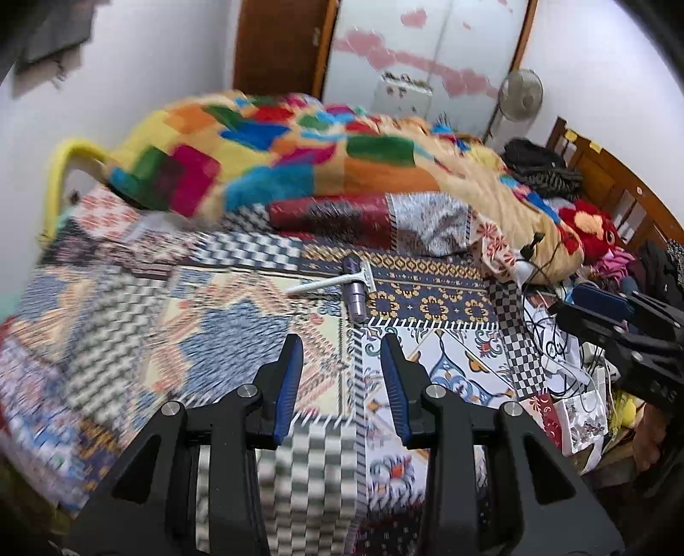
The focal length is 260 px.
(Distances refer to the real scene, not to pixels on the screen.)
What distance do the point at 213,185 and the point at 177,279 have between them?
253 millimetres

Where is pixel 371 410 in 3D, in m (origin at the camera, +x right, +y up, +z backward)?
(0.028, -0.132, -0.232)

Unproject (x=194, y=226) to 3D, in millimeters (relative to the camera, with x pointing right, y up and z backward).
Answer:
(-289, 95, -448)

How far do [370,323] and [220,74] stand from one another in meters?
2.75

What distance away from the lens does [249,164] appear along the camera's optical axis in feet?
1.57

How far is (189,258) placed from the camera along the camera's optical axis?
322 mm

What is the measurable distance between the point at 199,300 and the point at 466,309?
1.146 feet

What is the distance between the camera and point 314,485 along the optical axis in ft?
0.57

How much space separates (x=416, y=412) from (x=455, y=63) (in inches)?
90.47

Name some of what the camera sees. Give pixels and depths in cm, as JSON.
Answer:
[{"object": "white disposable razor", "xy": [337, 280], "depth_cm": 30.1}, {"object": "small grey metallic cylinder", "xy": [355, 294], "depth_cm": 30.0}, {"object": "patterned bedsheet", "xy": [213, 324], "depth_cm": 26.4}]

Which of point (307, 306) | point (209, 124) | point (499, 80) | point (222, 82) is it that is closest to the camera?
point (307, 306)

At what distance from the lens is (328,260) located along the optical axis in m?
0.35

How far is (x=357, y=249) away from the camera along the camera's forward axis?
1.231 ft

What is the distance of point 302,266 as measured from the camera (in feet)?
1.11

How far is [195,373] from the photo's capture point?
223 millimetres

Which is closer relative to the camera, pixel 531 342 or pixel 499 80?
pixel 531 342

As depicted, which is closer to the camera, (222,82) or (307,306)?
(307,306)

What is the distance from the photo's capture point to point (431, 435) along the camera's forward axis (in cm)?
6.4
